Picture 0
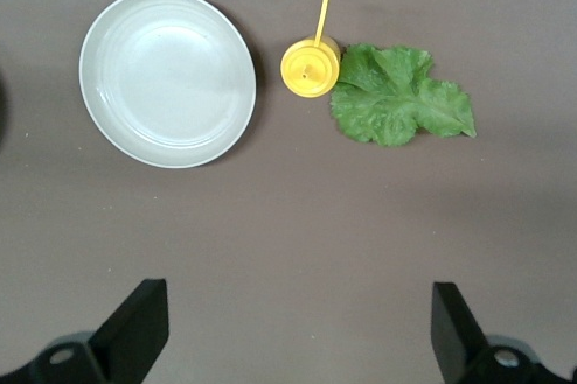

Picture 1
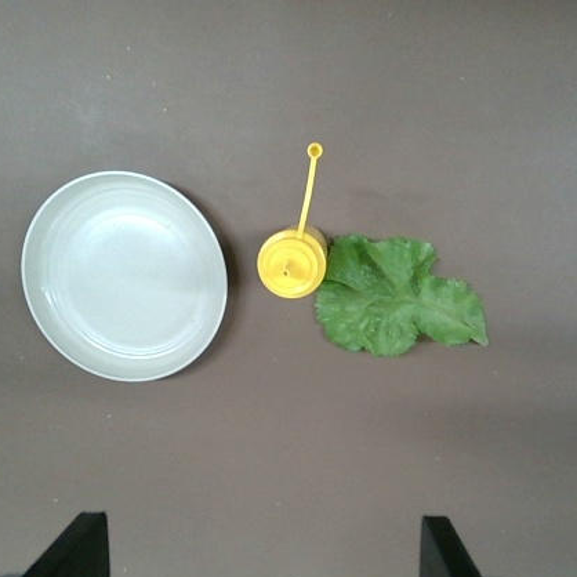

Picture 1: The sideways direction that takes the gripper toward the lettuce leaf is right.
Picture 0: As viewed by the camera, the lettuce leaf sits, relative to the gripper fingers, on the right.
